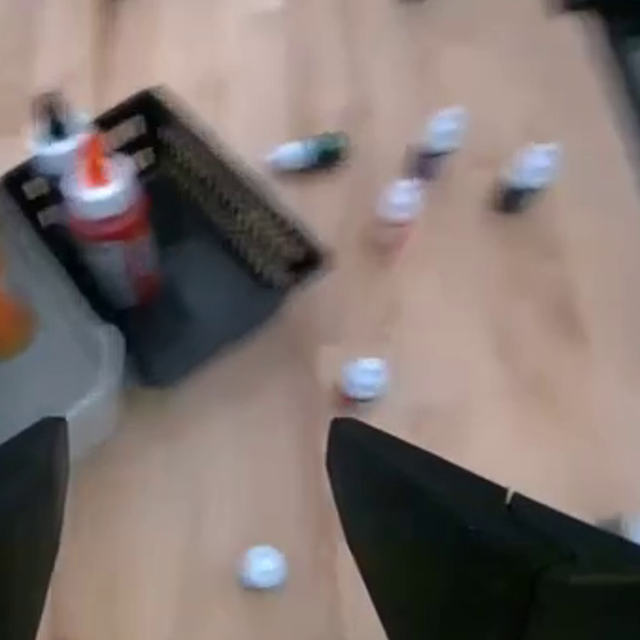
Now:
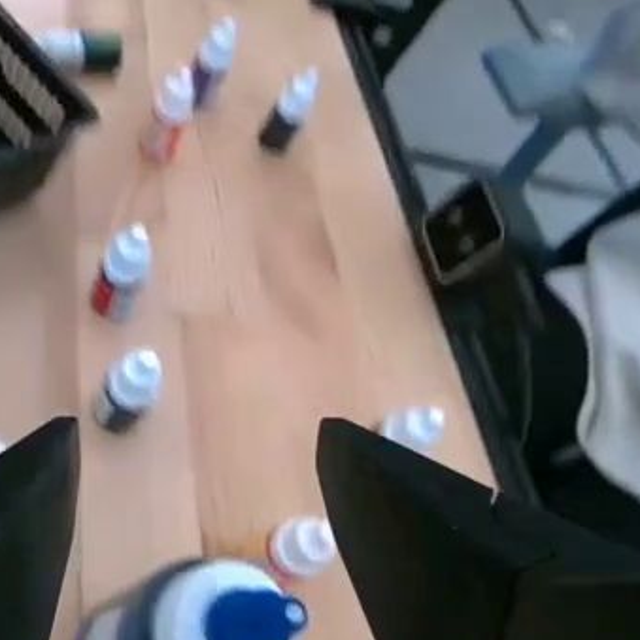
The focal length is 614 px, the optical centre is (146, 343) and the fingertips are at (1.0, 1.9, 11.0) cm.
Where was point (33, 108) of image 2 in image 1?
[274, 246]
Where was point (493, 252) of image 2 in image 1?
out of view
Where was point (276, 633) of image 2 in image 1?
out of view
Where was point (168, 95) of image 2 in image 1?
[393, 204]
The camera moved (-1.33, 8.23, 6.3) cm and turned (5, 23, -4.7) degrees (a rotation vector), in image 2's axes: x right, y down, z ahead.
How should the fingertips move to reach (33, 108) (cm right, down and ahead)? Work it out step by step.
Same point in image 1: (274, 246)
Lens distortion: small
Corrected for the turn = (274, 246) rotated by (-5, -23, 4.7) degrees = (30, 302)
Parallax in y = 302 − 108 = 194 px
Pixels from centre = 302 − 343 = -41 px
Depth = (focal length × move down − pixels from centre × move ahead) / parallax = (614 × 8.23 − (-41) × 6.3) / 194 = (5053.22 − (-258.3)) / 194 = 5311.52 / 194 = 27.4 cm
Right of the camera = (x − centre x) × depth / focal length = (33 − 146) × 27.4 / 614 = -5.0 cm
Down from the camera = (y − centre y) × depth / focal length = (108 − 343) × 27.4 / 614 = -10.5 cm
Offset = (right, down, depth) − fingertips = (-5.0, -10.5, 27.4) − (1.0, 1.9, 11.0) = (-6.0, -12.4, 16.4) cm
Would closing now pinch that exact spot? no
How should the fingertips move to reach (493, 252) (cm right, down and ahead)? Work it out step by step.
Same point in image 1: out of view, so can't triangulate
Depth by eye ≈ 29.5 cm
Right of the camera ≈ 16.9 cm
Down from the camera ≈ -4.4 cm
Offset = (right, down, depth) − fingertips = (16.9, -4.4, 29.5) − (1.0, 1.9, 11.0) = (15.9, -6.3, 18.5) cm
Would closing now pinch that exact spot? no
